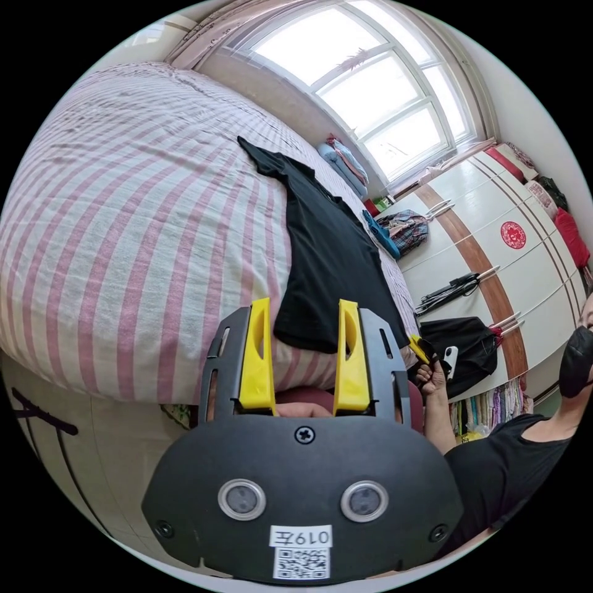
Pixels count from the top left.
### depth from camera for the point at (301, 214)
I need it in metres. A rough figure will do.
roughly 0.49 metres

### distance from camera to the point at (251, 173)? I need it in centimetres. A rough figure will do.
roughly 44 centimetres

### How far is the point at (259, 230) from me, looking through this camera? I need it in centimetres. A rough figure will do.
roughly 35 centimetres

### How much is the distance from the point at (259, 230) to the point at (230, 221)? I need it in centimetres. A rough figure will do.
roughly 7 centimetres

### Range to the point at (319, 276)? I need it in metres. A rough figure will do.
roughly 0.41 metres

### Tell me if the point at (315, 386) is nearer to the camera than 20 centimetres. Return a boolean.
false

